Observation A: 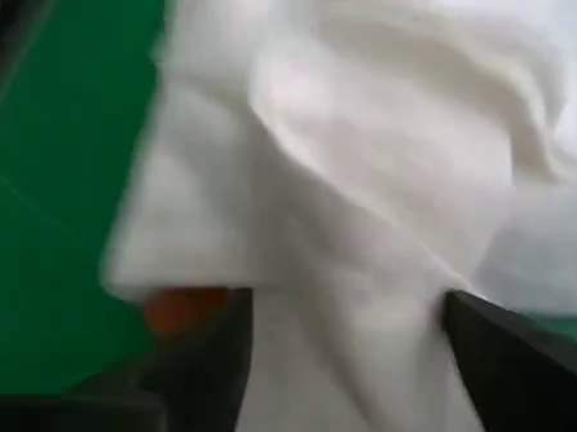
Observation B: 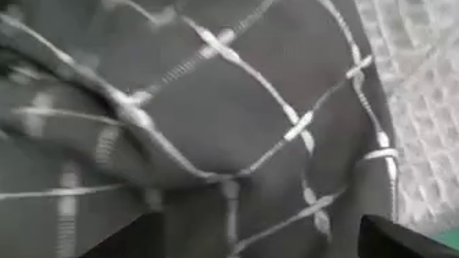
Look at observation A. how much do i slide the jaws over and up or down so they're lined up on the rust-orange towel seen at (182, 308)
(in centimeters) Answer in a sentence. To center the rust-orange towel seen at (182, 308) on the tool axis, the gripper moves 4.8 cm to the left and 0.6 cm down.
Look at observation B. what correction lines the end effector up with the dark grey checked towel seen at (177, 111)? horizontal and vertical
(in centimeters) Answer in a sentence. Lining up the fingers on the dark grey checked towel seen at (177, 111) means moving them 2.3 cm to the left and 2.5 cm up.
